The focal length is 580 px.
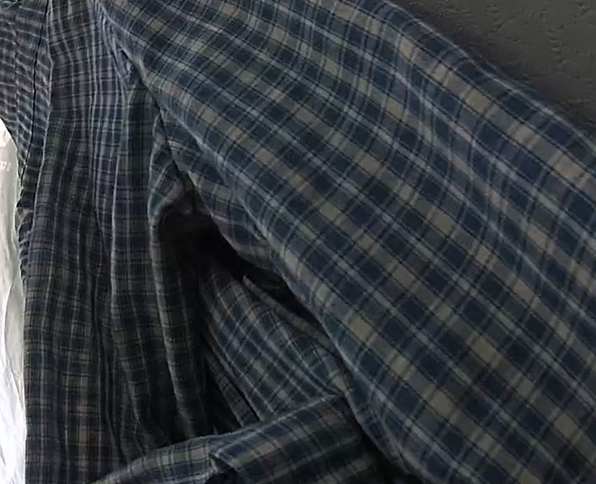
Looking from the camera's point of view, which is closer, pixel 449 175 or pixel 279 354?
pixel 449 175

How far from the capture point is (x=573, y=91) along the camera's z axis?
0.12 m

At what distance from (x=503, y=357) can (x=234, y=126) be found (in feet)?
0.32

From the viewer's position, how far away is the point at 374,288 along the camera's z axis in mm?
138

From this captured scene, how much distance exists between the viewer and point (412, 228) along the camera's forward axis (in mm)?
140

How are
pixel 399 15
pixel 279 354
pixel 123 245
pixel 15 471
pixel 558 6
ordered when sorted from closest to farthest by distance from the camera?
pixel 558 6, pixel 399 15, pixel 279 354, pixel 123 245, pixel 15 471

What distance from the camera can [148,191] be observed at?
0.727 feet

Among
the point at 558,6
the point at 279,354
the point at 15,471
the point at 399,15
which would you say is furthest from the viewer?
the point at 15,471

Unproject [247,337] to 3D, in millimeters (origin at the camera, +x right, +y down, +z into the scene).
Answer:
(-18, 33, 201)

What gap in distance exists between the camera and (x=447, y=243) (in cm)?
13.5

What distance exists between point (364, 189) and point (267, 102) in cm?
4.2

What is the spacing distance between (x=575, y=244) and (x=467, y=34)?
66 millimetres

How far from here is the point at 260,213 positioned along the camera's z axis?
6.15 inches

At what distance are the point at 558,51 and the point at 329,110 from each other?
0.07 metres

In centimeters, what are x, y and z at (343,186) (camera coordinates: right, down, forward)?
(1.2, -1.5, 15.1)

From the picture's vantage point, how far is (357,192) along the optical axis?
149 millimetres

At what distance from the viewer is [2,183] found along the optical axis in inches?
19.93

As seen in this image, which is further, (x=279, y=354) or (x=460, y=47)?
(x=279, y=354)

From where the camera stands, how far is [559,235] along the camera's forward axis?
4.40 inches

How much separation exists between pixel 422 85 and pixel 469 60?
13 mm

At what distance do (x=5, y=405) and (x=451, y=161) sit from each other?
2.365ft

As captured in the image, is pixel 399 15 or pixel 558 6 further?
pixel 399 15

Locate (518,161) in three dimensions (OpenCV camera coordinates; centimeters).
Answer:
(4.6, -1.8, 11.7)
